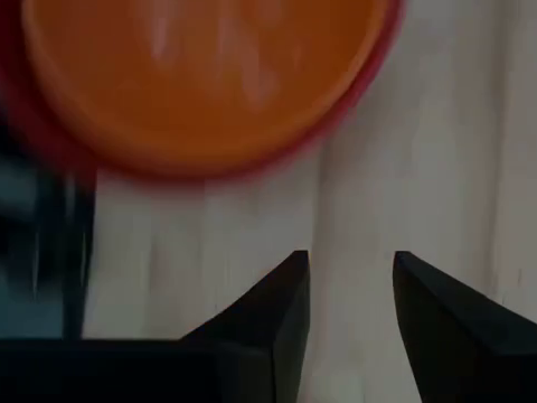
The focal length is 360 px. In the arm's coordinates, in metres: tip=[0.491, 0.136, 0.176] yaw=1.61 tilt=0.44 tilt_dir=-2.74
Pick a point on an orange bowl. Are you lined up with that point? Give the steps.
Orange bowl: pixel (186, 83)
Going straight down, the gripper lands at: (363, 237)
Error right in the picture ≈ -0.110 m
Error up in the picture ≈ 0.101 m
Picture right, in the arm's axes = (cos(yaw), sin(yaw)) = (cos(1.61), sin(1.61)) = (-0.039, 0.999)
Picture up, in the arm's axes = (-sin(yaw), cos(yaw)) = (-0.999, -0.039)
Move = error right × picture right + error up × picture up = -0.110 × (-0.039, 0.999) + 0.101 × (-0.999, -0.039) = (-0.097, -0.114) m
Goal = tip + move = (0.491, 0.136) + (-0.097, -0.114) = (0.394, 0.022) m
Distance to move = √((-0.097)² + (-0.114)²) = 0.150 m
Lined up (within 0.02 m)? 0.150 ≥ 0.02, so no
